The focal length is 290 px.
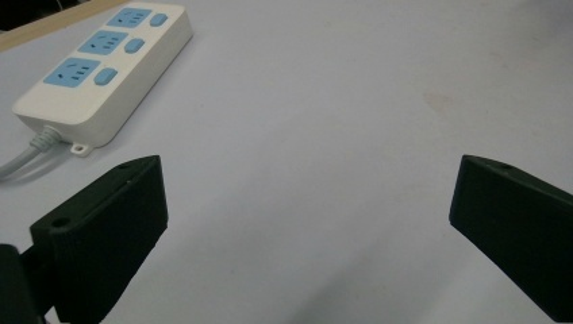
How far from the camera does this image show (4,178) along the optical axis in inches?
8.51

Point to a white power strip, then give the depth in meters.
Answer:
(102, 66), 0.239 meters

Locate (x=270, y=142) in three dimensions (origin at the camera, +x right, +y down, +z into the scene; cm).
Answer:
(-1.2, -1.5, 22.0)

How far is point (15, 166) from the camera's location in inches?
8.11

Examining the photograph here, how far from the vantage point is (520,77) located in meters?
0.24

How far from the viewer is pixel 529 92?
231 mm

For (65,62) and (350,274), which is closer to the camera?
(350,274)

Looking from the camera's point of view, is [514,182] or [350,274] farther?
[350,274]

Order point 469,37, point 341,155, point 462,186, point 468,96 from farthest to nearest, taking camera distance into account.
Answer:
point 469,37 → point 468,96 → point 341,155 → point 462,186

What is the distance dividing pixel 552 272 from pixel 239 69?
10.09 inches

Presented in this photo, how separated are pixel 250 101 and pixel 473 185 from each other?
0.19 m

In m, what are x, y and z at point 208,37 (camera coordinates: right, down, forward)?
(-0.082, -0.132, 0.307)

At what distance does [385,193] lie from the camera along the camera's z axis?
0.19 meters

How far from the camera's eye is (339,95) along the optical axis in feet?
0.80

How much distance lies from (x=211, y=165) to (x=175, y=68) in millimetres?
127

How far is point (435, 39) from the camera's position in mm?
279

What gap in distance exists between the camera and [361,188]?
19.2 cm

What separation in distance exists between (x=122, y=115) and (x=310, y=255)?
185mm
